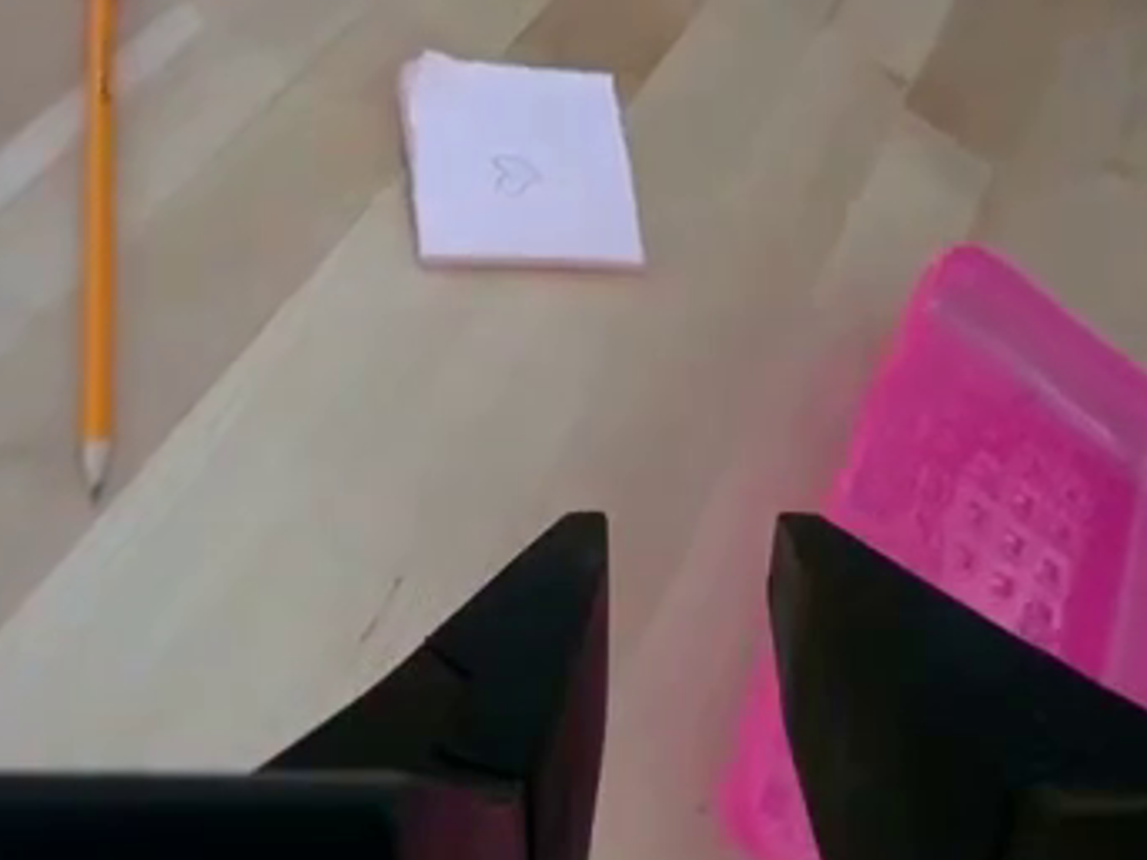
Using the camera axes x right, y down, z forward, what are the x, y, z coordinates of the pink notepad in meters?
(-0.024, -0.089, 0.370)
